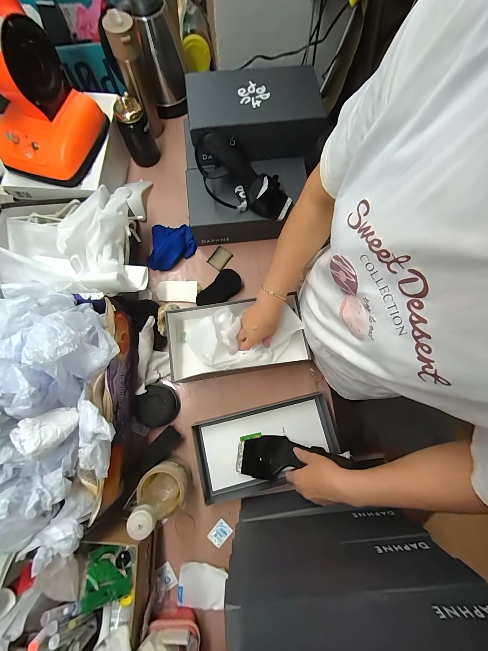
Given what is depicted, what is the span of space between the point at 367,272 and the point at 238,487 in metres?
0.52

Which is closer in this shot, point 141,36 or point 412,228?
point 412,228

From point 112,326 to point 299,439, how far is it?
46.1 cm

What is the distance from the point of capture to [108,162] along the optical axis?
2.041 feet

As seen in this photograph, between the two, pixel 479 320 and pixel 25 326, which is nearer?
pixel 479 320

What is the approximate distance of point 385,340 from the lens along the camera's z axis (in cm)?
26.9

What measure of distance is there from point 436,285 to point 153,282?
1.968ft

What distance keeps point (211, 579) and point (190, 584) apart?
42 mm

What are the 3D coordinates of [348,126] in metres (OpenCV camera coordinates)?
(0.122, -0.232, 0.291)

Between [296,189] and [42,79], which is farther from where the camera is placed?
[296,189]

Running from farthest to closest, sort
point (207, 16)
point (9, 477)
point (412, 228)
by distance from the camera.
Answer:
point (207, 16) → point (9, 477) → point (412, 228)

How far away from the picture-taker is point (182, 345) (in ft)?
1.96

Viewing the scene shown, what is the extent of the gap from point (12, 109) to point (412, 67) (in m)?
0.71

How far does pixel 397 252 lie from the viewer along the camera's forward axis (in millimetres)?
230

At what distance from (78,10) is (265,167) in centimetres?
72.0

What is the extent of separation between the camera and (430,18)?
0.609ft

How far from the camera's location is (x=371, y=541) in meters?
0.37

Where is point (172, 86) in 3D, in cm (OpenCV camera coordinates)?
(-23.4, -77.5, 80.9)

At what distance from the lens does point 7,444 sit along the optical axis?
0.37 metres

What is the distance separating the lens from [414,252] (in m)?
0.22

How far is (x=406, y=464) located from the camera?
35.6 cm

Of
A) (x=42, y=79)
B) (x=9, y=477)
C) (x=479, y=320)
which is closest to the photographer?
(x=479, y=320)

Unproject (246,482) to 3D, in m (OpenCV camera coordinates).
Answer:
(0.005, 0.345, 0.547)
